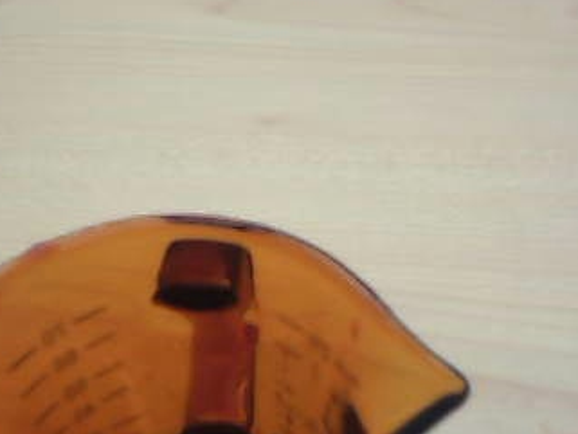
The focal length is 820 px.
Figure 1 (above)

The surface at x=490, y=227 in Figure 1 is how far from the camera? 8.5 inches
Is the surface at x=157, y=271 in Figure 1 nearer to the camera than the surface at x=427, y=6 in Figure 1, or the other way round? the surface at x=157, y=271 in Figure 1
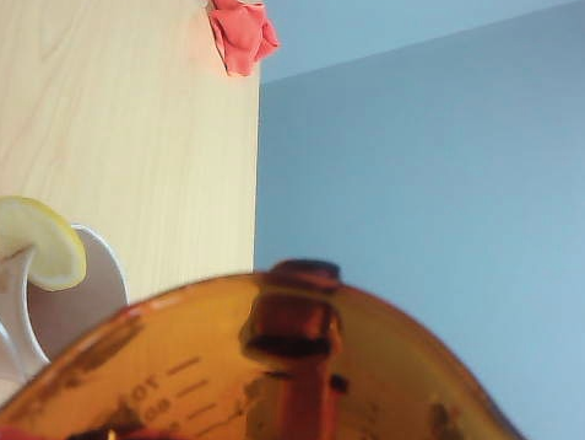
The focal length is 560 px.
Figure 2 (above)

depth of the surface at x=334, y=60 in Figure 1 11.3 inches
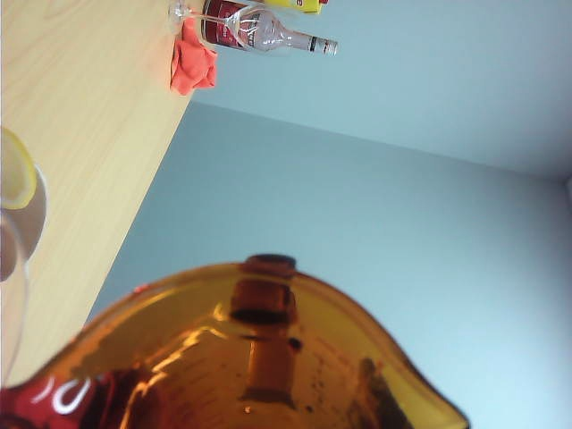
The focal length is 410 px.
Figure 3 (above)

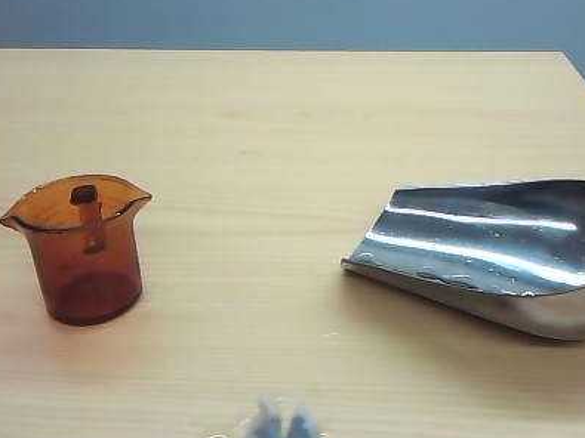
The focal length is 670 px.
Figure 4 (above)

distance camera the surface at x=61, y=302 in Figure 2 12.8 inches
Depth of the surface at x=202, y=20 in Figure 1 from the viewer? 12.4 inches
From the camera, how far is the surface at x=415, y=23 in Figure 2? 90.8 inches
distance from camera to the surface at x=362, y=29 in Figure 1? 12.0 inches
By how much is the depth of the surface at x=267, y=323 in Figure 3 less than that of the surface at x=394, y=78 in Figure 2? 89.7 inches
